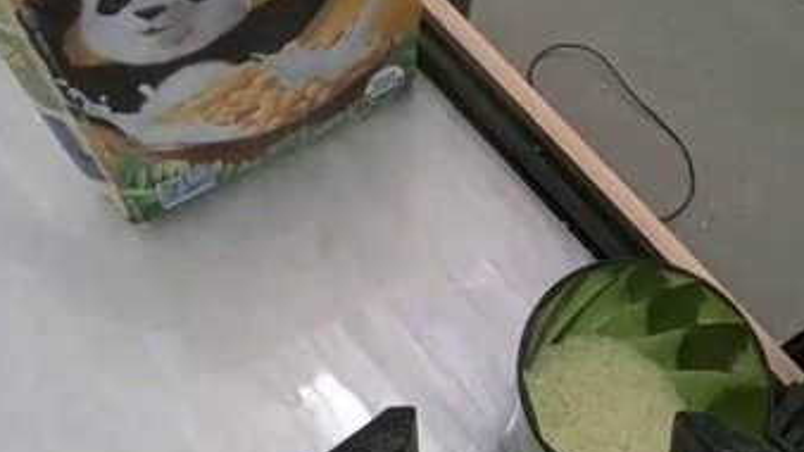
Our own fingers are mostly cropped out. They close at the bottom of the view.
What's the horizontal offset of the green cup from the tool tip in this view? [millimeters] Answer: That's 49 mm to the right.
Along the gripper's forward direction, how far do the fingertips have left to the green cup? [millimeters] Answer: 172 mm or so.
